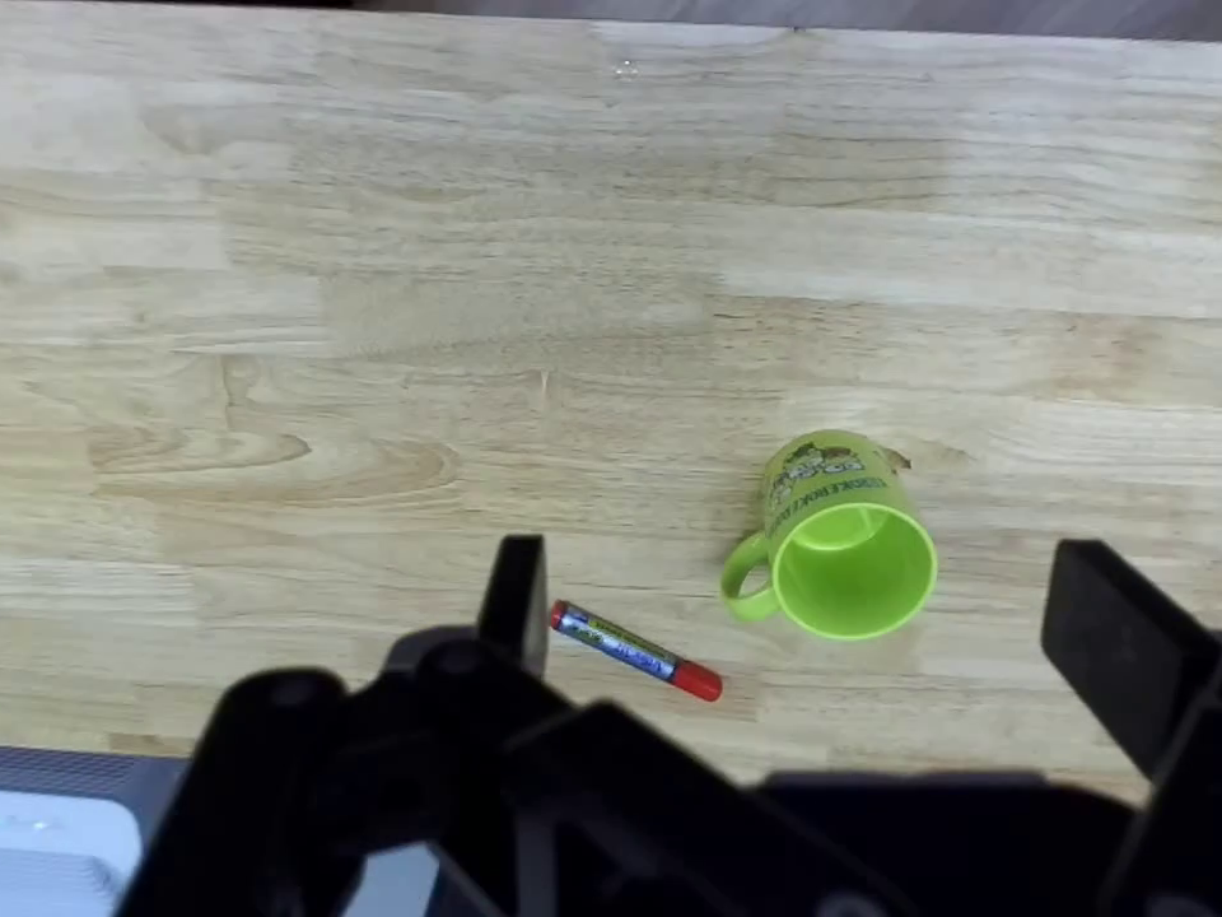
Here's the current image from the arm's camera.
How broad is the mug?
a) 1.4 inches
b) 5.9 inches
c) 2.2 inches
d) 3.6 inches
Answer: d) 3.6 inches
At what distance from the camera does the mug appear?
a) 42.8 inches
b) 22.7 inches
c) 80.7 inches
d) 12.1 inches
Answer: b) 22.7 inches
